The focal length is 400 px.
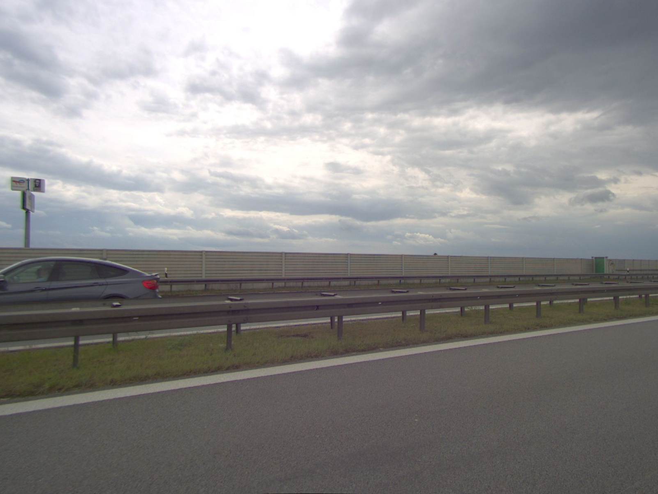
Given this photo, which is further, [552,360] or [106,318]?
[552,360]

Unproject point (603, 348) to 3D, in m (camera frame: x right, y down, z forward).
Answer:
(4.49, 1.60, 6.82)

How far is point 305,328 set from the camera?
784 centimetres

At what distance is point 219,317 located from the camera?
5.57 meters

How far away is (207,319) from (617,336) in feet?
24.3

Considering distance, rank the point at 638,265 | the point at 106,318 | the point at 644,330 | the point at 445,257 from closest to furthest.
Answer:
the point at 106,318 → the point at 644,330 → the point at 445,257 → the point at 638,265

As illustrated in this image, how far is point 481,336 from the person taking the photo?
745cm

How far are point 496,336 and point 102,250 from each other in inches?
747

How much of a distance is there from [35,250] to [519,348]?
66.9 ft

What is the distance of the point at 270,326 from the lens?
7.95 meters

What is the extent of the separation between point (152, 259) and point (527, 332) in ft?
61.0

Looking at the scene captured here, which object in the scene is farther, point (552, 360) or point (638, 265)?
point (638, 265)

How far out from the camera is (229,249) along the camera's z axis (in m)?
23.4

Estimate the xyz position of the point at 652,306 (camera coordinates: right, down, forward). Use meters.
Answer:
(9.56, 1.70, 12.40)

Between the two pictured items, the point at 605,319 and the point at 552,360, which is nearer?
the point at 552,360

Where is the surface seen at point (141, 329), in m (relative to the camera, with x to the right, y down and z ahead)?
(-2.37, 1.00, 5.01)

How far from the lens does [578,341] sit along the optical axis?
7.21 m

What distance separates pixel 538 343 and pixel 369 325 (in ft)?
10.1

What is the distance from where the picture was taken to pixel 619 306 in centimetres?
1209

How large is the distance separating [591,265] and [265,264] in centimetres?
3852

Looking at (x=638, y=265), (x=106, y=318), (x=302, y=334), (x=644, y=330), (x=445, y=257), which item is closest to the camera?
(x=106, y=318)

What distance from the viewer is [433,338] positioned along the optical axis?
7.36 meters

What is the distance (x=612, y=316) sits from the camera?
1059 centimetres
